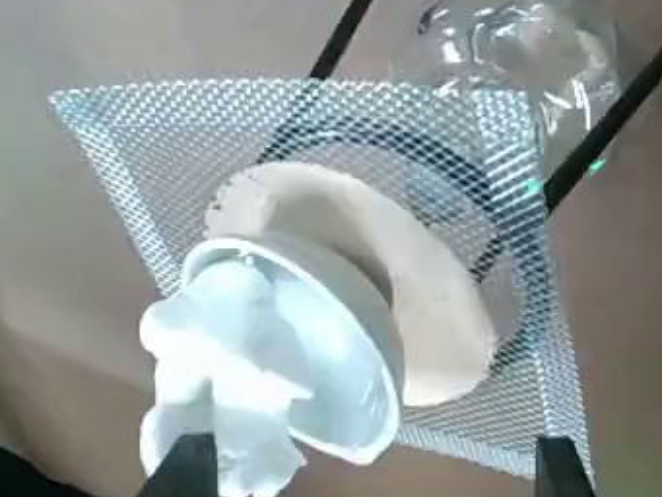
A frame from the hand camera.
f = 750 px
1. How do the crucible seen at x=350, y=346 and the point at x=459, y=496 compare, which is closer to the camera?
crucible seen at x=350, y=346
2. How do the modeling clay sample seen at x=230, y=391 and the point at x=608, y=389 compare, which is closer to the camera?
modeling clay sample seen at x=230, y=391
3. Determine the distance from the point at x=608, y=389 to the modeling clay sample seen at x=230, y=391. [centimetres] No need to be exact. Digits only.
26
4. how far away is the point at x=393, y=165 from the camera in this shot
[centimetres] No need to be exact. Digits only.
16
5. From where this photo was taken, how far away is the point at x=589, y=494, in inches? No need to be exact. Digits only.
5
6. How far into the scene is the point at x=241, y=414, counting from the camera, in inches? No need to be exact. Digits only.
6
